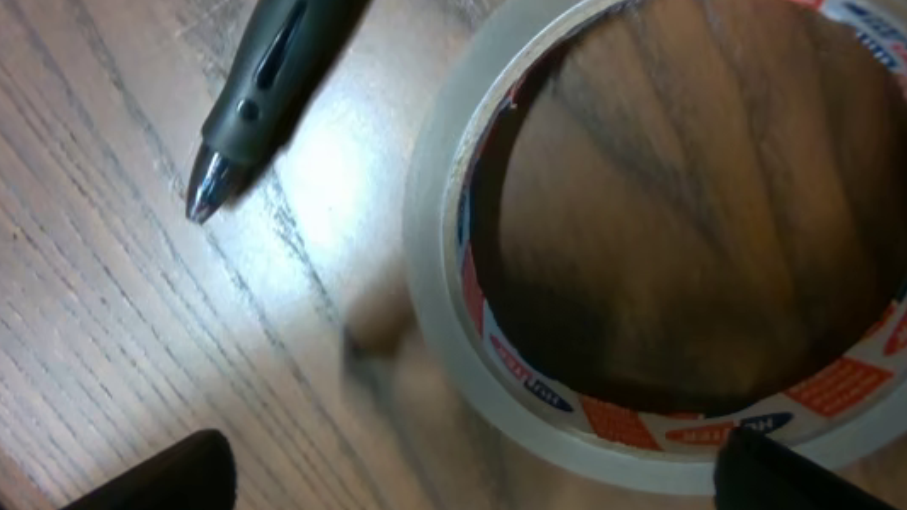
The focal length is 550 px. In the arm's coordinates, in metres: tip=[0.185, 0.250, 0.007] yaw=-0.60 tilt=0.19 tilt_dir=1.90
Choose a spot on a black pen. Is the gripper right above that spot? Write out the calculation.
Black pen: at (307, 11)
Going straight down, the gripper lands at: (484, 410)
Gap right in the image: about -0.027 m
Gap up in the image: about 0.075 m
Image right, in the arm's axes = (cos(yaw), sin(yaw)) = (cos(-0.60), sin(-0.60)) = (0.825, -0.565)
Image up, in the arm's axes = (-sin(yaw), cos(yaw)) = (0.565, 0.825)
Move = gap right * image right + gap up * image up = -0.027 * (0.825, -0.565) + 0.075 * (0.565, 0.825) = (0.020, 0.077) m
New position = tip + move = (0.185, 0.250) + (0.020, 0.077) = (0.205, 0.327) m
Length of the move = sqrt(0.020^2 + 0.077^2) = 0.080 m
Lined up (within 0.02 m)? 0.080 >= 0.02, so no
